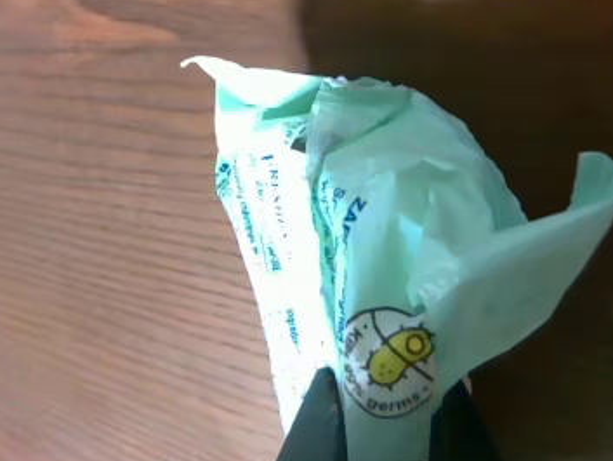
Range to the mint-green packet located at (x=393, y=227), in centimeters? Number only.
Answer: 6.8
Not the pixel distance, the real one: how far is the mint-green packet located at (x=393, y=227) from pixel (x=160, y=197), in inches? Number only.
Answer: 3.6
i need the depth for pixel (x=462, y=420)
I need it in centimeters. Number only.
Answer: 7.1
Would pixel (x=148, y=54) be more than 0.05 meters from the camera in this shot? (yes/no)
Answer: yes
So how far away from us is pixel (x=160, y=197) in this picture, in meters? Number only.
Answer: 0.146
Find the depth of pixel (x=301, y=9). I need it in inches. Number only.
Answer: 4.1
